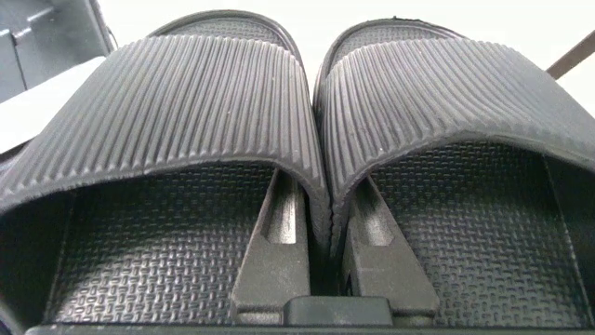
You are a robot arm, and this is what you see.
<question>Tell me how far into the scene the surface at 267,34 sits, measured from the camera.</question>
<answer>around 5.7 inches</answer>
